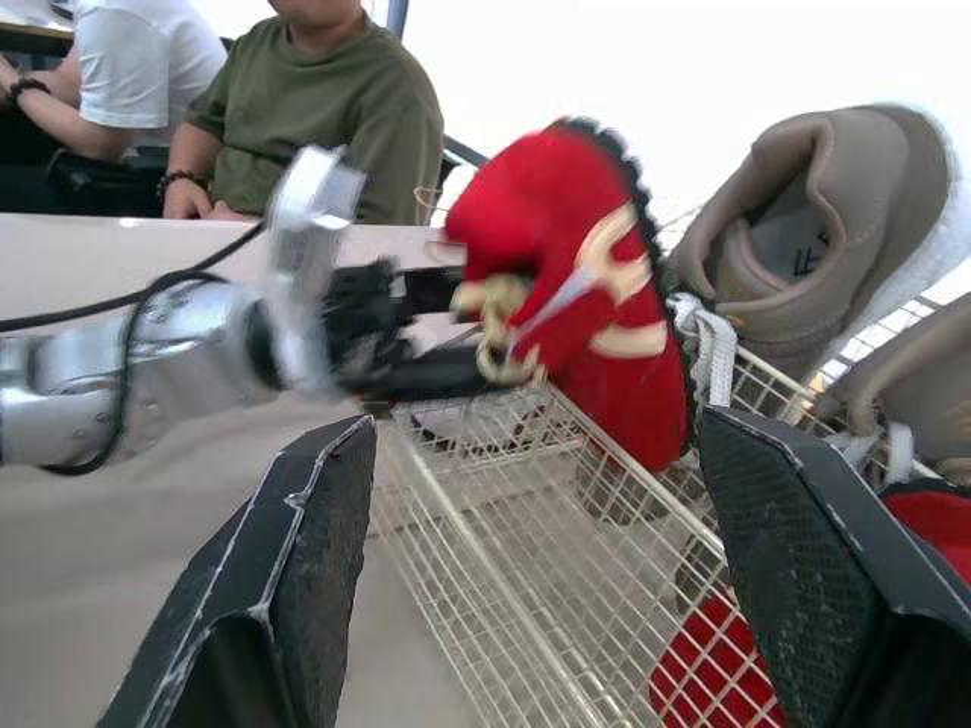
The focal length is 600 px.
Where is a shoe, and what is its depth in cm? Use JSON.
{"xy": [841, 219], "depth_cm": 23.1}
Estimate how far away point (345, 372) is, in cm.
27.1
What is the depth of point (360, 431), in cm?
9.5
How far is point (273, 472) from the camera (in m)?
0.076
